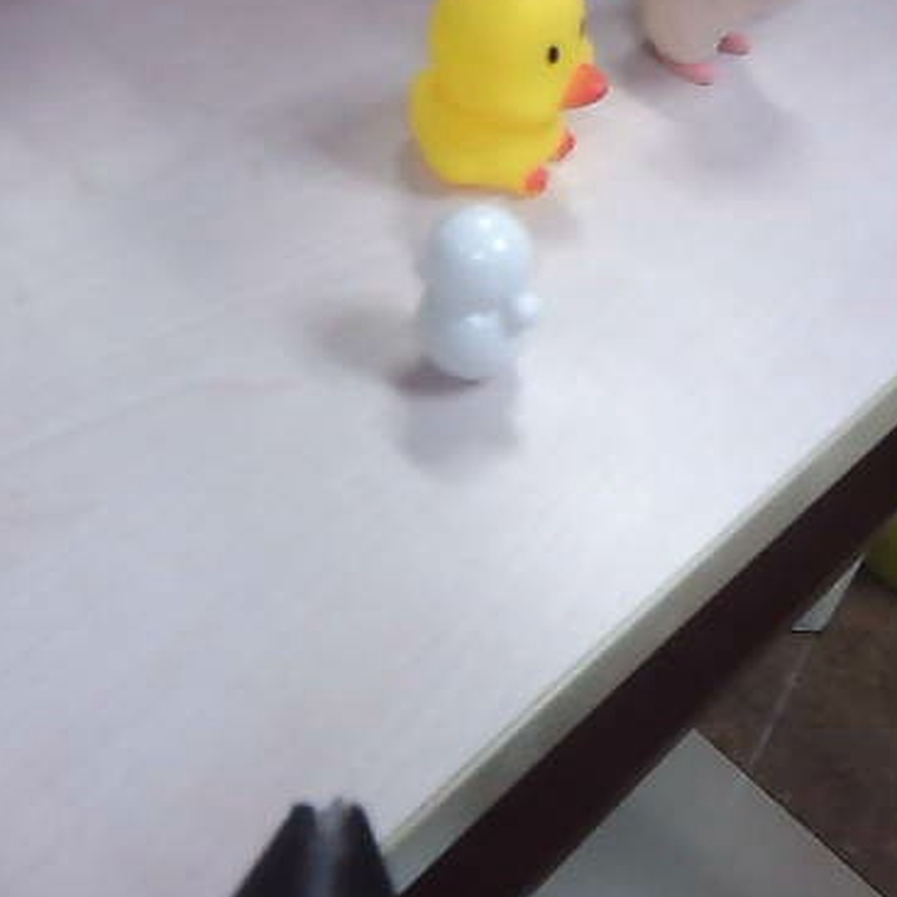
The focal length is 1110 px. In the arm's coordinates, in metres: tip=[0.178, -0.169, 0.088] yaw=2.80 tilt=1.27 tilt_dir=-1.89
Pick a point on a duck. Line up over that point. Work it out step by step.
Duck: at (509, 64)
Spot straight below the gripper: below the picture
Offset right in the picture ~ 0.019 m
Offset up in the picture ~ 0.170 m
Picture right, in the arm's axes = (cos(yaw), sin(yaw)) = (cos(2.80), sin(2.80)) = (-0.942, 0.335)
Picture up, in the arm's axes = (-sin(yaw), cos(yaw)) = (-0.335, -0.942)
Move = offset right * picture right + offset up * picture up = 0.019 * (-0.942, 0.335) + 0.170 * (-0.335, -0.942) = (-0.075, -0.154) m
Target = tip + move = (0.178, -0.169) + (-0.075, -0.154) = (0.103, -0.323) m
Length of the move = sqrt((-0.075)**2 + (-0.154)**2) = 0.171 m
Lined up before the move (within 0.02 m)? 0.171 >= 0.02, so no
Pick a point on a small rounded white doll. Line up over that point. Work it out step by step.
Small rounded white doll: at (477, 304)
Spot straight below the gripper: below the picture
Offset right in the picture ~ 0.013 m
Offset up in the picture ~ 0.116 m
Picture right, in the arm's axes = (cos(yaw), sin(yaw)) = (cos(2.80), sin(2.80)) = (-0.942, 0.335)
Picture up, in the arm's axes = (-sin(yaw), cos(yaw)) = (-0.335, -0.942)
Move = offset right * picture right + offset up * picture up = 0.013 * (-0.942, 0.335) + 0.116 * (-0.335, -0.942) = (-0.051, -0.105) m
Target = tip + move = (0.178, -0.169) + (-0.051, -0.105) = (0.127, -0.274) m
Length of the move = sqrt((-0.051)**2 + (-0.105)**2) = 0.117 m
Lined up before the move (within 0.02 m)? 0.117 >= 0.02, so no
